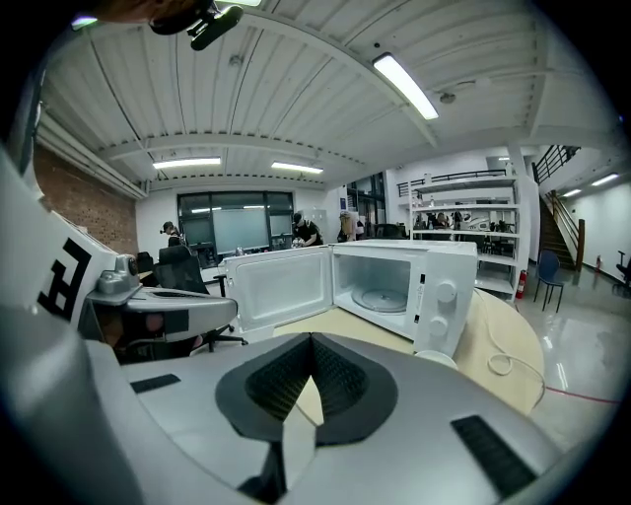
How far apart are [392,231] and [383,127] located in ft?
7.078

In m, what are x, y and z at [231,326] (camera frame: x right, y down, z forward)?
(-0.997, 0.824, 1.597)

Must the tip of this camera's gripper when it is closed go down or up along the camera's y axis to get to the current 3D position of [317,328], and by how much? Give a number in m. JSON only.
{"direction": "down", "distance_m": 0.177}

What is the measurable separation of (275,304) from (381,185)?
6173 millimetres

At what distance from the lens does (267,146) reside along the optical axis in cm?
224.3

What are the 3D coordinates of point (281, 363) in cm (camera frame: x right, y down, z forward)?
(-1.7, 5.6, 7.0)

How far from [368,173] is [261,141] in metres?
2.828

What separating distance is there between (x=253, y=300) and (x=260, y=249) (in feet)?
13.645

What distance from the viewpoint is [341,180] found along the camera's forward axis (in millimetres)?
4379

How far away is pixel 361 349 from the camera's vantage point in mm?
76

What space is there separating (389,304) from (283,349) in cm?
50.2

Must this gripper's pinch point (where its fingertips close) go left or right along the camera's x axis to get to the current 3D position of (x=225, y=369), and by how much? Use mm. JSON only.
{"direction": "left", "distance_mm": 31}

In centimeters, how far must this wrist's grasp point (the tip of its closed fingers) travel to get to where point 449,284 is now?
27.5

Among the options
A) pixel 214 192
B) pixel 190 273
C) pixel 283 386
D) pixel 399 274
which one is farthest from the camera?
pixel 214 192

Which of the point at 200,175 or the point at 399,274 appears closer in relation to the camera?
the point at 399,274

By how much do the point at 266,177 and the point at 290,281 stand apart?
4400 millimetres

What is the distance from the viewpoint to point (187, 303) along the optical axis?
10.2 centimetres

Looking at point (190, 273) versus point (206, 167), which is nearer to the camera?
point (190, 273)

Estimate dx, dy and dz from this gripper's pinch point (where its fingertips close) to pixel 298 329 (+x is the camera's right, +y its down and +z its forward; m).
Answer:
(-0.043, 0.182, 0.363)

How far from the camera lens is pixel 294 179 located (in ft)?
14.118

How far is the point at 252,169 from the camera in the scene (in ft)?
10.785

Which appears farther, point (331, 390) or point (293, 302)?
point (293, 302)

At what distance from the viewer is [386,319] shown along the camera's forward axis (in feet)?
1.317

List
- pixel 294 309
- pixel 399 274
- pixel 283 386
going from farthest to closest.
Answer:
pixel 399 274 → pixel 294 309 → pixel 283 386

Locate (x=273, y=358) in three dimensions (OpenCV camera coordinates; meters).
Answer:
(-0.020, 0.051, 0.067)

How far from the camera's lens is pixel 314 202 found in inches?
187.28

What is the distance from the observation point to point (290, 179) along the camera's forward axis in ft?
14.054
